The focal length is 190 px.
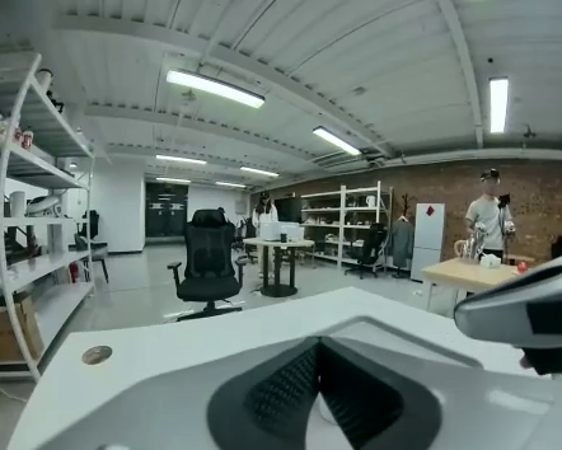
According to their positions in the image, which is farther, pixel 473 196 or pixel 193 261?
pixel 473 196

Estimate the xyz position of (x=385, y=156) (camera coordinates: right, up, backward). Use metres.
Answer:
(2.156, 1.508, -3.600)

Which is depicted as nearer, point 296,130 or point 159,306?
point 159,306

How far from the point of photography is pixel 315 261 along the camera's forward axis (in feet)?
15.462

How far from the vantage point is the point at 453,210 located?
105.05 inches

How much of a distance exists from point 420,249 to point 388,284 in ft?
2.832

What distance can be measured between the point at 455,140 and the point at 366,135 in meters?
1.717

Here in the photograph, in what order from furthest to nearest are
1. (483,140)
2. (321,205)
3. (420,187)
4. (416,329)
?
(321,205), (420,187), (483,140), (416,329)

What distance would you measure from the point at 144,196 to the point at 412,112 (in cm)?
675.5

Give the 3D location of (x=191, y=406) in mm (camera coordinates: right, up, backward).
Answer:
(-106, -184, -148)

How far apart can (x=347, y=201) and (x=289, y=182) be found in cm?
229.5

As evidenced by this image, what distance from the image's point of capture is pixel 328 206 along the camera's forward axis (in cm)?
509.2

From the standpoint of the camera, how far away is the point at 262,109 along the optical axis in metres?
2.934

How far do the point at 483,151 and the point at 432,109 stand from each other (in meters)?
1.260

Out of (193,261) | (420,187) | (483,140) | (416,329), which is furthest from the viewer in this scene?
(420,187)

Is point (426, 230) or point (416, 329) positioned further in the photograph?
point (426, 230)

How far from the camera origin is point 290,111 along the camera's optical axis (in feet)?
9.534

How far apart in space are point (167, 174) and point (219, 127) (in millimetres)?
2848

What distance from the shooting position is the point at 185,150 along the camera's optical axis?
4710 mm

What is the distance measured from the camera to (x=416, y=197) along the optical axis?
3.291 metres

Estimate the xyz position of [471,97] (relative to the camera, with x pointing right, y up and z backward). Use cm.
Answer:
(200.7, 155.0, -131.4)

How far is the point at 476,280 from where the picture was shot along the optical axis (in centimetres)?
60.0

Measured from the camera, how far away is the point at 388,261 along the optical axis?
3.646 metres
